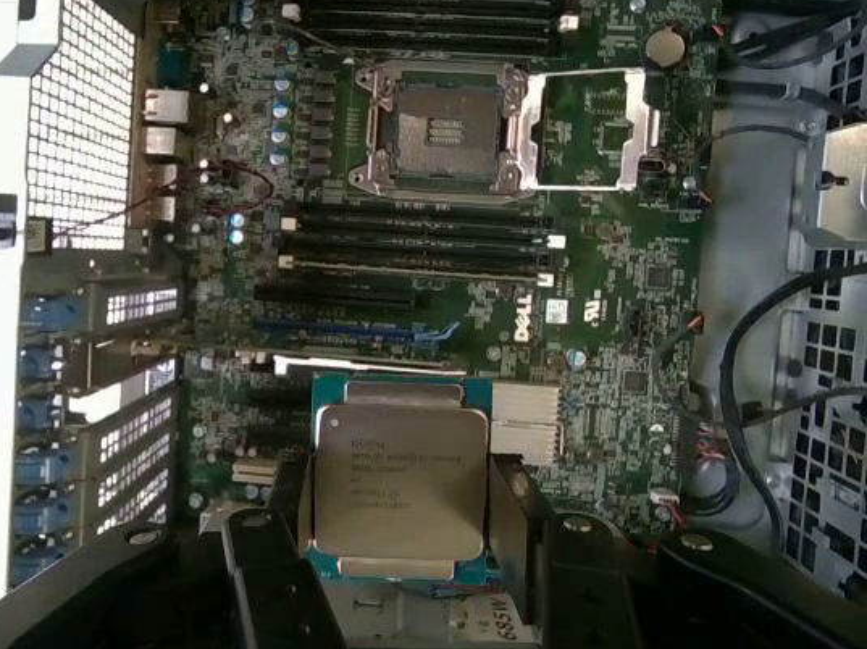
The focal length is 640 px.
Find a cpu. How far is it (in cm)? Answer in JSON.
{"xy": [397, 481], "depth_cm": 16.0}
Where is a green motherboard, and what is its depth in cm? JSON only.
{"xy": [611, 305], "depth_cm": 35.3}
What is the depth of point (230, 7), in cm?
36.1
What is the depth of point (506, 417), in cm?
35.0
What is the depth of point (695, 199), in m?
0.340
